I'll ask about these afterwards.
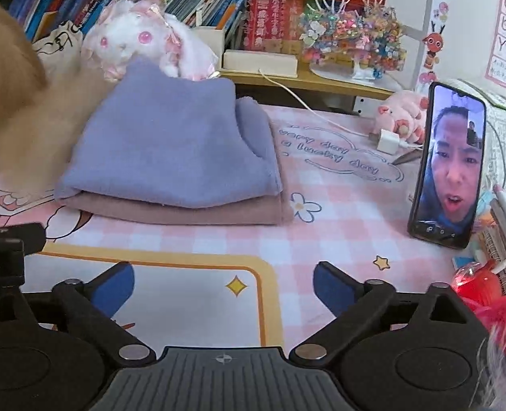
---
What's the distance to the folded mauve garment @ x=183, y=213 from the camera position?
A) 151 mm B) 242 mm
B
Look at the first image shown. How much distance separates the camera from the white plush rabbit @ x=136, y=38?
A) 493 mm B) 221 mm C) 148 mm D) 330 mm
D
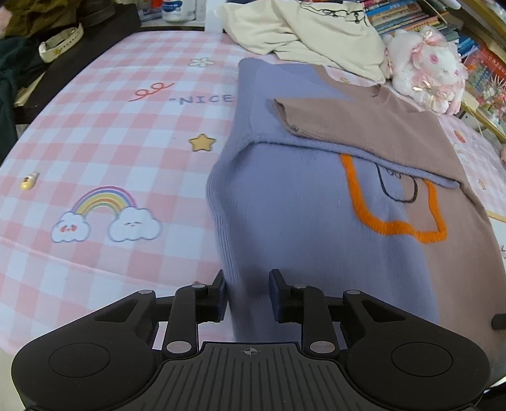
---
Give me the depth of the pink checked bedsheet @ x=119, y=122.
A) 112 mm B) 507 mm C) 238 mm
C
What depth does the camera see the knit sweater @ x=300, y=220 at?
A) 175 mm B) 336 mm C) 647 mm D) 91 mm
A
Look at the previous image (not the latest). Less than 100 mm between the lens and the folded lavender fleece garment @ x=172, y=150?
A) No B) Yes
A
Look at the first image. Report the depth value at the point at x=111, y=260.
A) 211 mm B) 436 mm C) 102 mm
A
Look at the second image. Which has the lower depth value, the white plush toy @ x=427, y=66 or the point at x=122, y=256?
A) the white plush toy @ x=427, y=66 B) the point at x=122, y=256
B
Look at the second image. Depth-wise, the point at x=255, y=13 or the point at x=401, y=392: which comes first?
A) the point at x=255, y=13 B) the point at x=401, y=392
B
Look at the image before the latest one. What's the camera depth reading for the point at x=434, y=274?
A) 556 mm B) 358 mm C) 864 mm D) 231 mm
D
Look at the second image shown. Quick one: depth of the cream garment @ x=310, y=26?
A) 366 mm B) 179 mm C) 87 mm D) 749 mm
A
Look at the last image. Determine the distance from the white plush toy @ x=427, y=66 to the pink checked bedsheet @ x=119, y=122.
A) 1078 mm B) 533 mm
B
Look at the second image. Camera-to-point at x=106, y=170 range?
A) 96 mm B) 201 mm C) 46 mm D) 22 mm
B
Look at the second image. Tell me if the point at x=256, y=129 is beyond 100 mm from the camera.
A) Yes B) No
A
